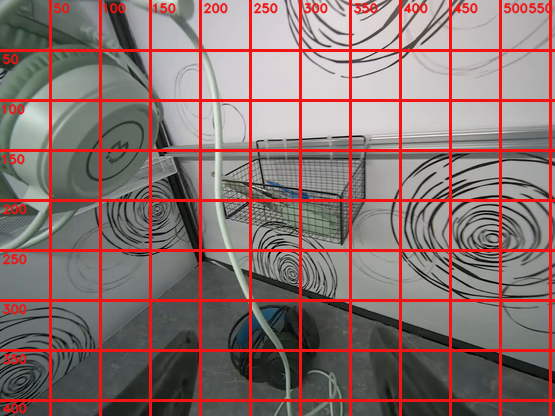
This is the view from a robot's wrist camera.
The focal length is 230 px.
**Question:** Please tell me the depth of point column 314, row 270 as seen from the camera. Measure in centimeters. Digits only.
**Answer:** 70.1

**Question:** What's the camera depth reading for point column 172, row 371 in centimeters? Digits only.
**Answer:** 7.4

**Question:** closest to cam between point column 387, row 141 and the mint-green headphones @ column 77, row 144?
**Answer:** mint-green headphones @ column 77, row 144

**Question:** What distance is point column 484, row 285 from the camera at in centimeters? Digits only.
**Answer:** 45.4

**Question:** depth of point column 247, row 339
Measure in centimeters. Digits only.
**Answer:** 58.0

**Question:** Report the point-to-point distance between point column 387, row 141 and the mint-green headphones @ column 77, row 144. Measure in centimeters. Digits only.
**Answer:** 42.6

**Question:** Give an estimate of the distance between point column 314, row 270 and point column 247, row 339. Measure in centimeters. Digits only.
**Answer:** 25.5

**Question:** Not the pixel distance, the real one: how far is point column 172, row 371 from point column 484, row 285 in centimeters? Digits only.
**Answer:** 59.5

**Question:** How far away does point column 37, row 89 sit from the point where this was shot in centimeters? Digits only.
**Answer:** 13.5

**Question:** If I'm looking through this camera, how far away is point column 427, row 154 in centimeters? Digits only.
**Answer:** 41.9

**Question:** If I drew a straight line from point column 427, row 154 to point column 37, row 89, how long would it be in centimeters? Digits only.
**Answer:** 50.1

